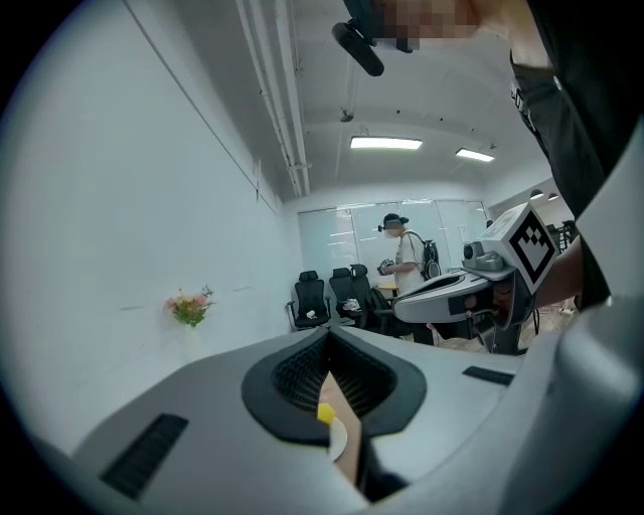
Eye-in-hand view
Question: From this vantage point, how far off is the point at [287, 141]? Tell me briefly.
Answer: Estimated at 1.5 metres.

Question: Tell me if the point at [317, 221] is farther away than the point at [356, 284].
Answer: yes

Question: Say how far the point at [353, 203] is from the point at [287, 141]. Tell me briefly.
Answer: approx 1.7 metres

